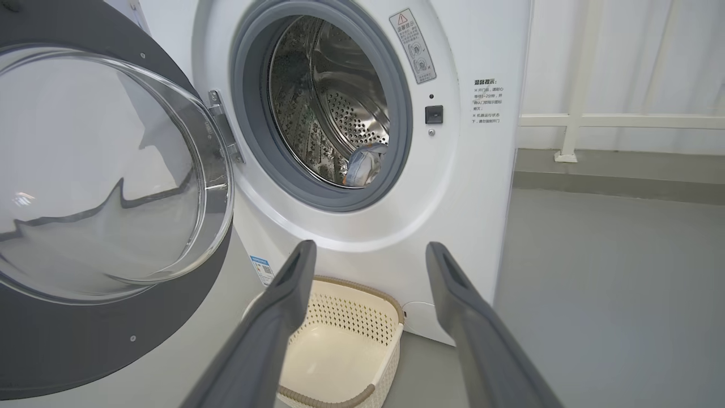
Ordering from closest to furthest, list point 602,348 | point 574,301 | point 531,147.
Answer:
point 602,348
point 574,301
point 531,147

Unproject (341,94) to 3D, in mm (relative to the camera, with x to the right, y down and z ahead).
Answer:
(-60, -280, 694)

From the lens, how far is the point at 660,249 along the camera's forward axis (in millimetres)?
706

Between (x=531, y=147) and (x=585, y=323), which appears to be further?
(x=531, y=147)

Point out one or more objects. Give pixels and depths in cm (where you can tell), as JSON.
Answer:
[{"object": "clothes", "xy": [366, 164], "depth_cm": 56.6}, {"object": "door", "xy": [85, 340]}, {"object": "white rail", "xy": [623, 120], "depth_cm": 89.8}, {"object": "basket", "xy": [340, 340], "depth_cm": 61.0}]

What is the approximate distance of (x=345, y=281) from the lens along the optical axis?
57.6 centimetres

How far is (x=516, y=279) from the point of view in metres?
0.686

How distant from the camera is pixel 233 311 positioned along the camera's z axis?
0.737 meters

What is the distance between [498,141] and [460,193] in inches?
3.26

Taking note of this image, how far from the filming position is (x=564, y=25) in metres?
0.861

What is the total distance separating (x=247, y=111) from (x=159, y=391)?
2.015 feet

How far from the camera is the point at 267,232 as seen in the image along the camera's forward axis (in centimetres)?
62.4

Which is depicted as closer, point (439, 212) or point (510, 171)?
point (510, 171)

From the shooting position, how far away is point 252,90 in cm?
47.9

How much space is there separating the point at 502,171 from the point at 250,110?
425 millimetres

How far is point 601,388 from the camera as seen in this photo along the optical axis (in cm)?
44.9

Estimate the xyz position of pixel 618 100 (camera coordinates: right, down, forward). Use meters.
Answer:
(0.862, -0.360, 0.907)

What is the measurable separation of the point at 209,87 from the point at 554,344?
2.662 ft
